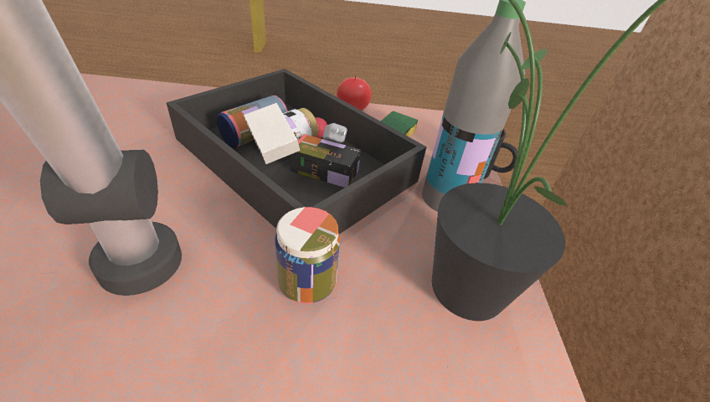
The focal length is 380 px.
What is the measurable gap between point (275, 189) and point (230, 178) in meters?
0.129

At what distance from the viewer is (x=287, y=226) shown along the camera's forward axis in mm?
426

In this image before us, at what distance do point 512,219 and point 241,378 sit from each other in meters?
0.345

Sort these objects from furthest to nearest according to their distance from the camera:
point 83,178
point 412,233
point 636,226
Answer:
point 636,226 > point 412,233 > point 83,178

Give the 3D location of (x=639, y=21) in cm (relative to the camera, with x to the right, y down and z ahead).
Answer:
(19.6, -12.4, 25.9)

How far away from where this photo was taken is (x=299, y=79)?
77.7 cm

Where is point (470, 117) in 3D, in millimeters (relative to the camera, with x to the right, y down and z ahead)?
(155, -111, 502)

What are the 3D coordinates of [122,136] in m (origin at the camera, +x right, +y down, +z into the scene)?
(-0.433, -0.119, 0.700)

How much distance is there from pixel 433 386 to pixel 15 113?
1.494 feet

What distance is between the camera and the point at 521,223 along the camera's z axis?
42.8 centimetres

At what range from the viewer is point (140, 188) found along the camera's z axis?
0.391 metres

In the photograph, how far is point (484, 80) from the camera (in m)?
0.467

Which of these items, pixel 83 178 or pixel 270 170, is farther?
pixel 270 170

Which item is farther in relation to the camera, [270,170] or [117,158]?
[270,170]

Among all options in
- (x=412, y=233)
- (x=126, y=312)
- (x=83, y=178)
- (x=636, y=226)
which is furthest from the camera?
(x=636, y=226)

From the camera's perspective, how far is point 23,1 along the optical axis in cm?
24.4

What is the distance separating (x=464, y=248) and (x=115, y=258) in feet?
1.305

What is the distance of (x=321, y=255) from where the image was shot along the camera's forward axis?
0.415 metres

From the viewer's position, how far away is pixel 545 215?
44.1cm

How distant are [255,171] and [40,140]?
257 mm

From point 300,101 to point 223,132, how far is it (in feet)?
0.621

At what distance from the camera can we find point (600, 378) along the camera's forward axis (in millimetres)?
781

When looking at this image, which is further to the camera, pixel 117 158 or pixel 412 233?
pixel 412 233
